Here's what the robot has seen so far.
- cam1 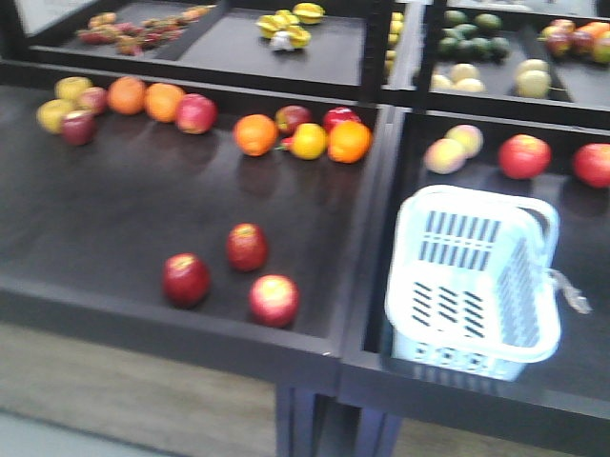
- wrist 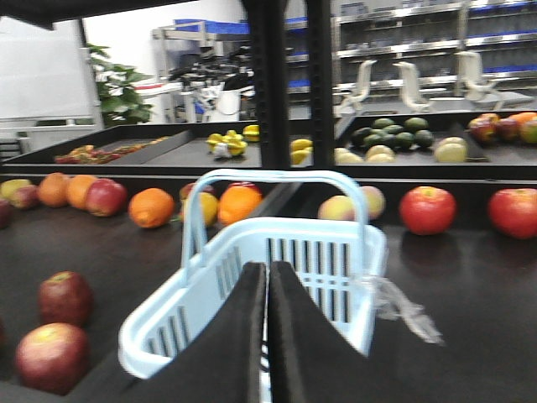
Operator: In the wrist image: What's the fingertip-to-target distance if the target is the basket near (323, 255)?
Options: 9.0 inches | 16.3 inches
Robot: 16.3 inches
